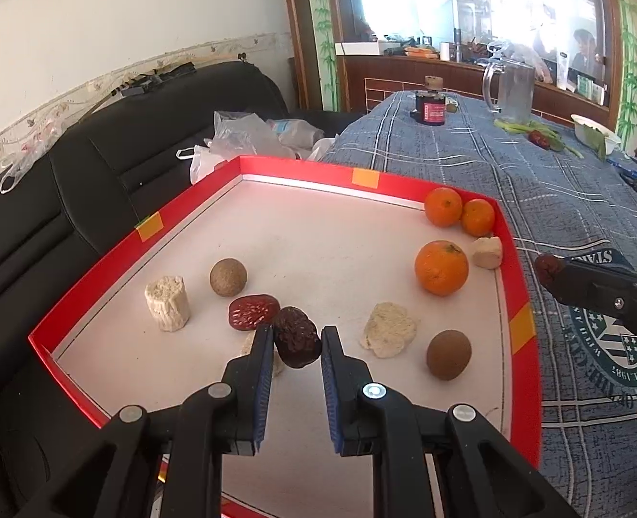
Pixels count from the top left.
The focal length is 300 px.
Operator: Estimate the extra distance from the camera to pixel [284, 254] compared with pixel [231, 288]. Use centimeters. Digits only.
Robot: 4.4
Operator: which is nearer, pixel [299, 33] or pixel [429, 168]
Robot: pixel [429, 168]
Operator: Depth to pixel [387, 188], please. Use centimeters. Digits only.
Robot: 26.2
Operator: Which one is less deep in the scene, pixel [478, 300] or pixel [411, 442]?
Robot: pixel [411, 442]
